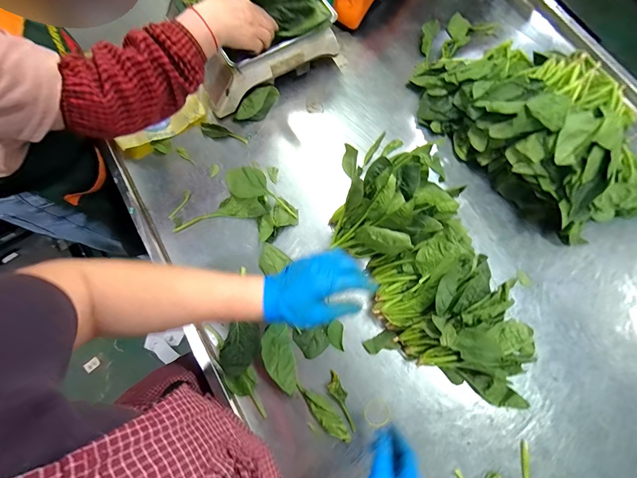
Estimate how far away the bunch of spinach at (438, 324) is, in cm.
48.3
